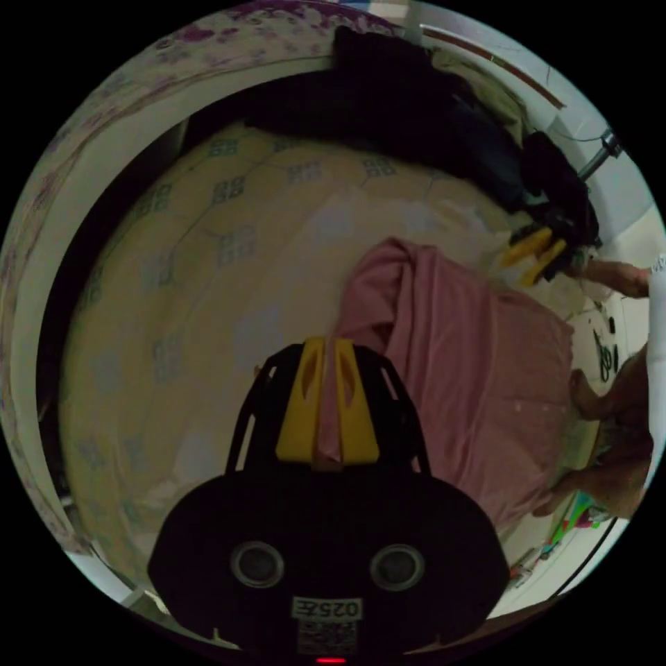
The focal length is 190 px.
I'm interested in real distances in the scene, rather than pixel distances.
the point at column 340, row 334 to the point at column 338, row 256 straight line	11.8 centimeters.
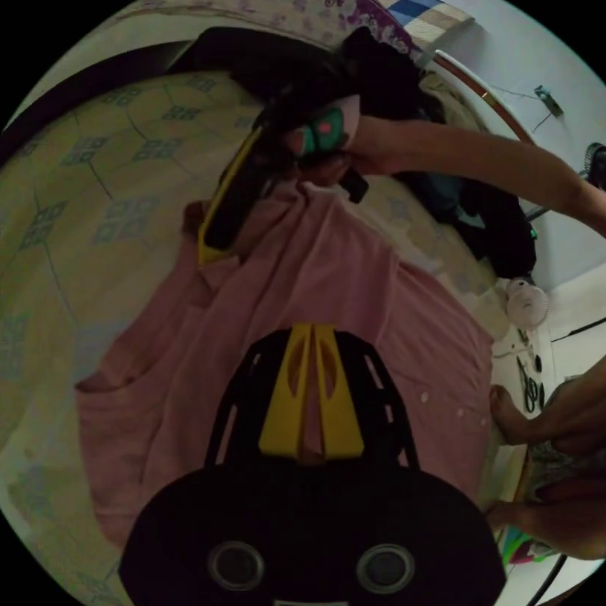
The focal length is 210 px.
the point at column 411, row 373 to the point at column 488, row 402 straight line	27.7 centimeters.
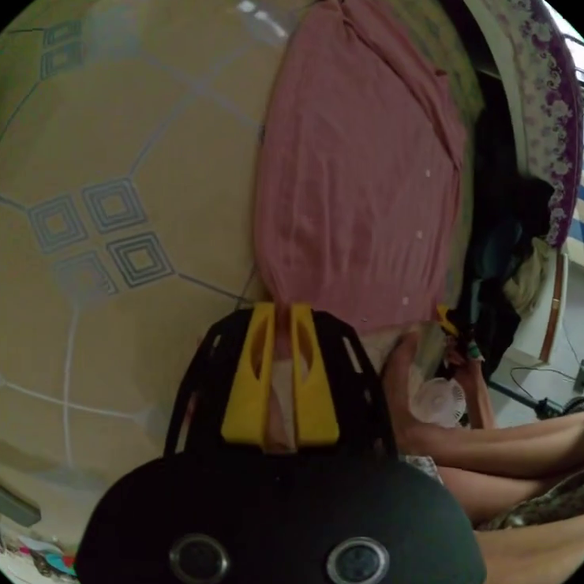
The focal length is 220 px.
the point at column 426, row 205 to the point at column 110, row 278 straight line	43.3 centimeters.
